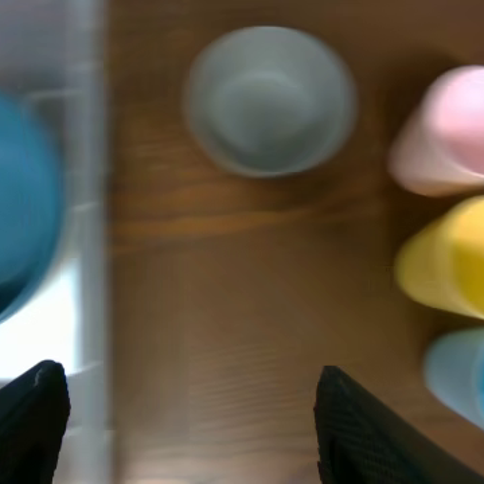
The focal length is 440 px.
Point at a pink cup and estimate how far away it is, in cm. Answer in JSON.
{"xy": [477, 136], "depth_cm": 32.8}
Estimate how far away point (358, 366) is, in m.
0.335
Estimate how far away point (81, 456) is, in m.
0.329
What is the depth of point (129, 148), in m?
0.371
